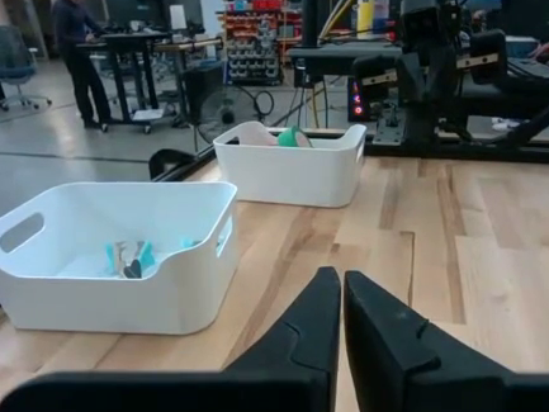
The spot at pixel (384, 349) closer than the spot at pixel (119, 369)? yes
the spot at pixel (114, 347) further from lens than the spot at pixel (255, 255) no
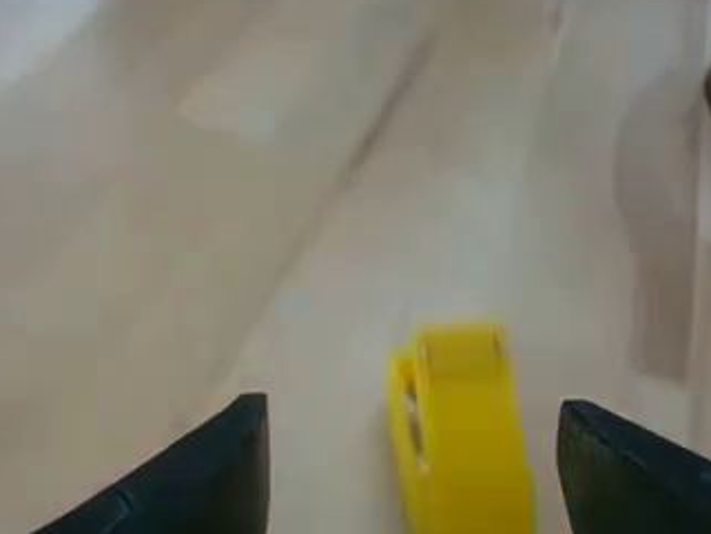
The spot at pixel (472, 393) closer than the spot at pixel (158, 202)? yes
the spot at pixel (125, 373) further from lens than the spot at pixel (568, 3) no
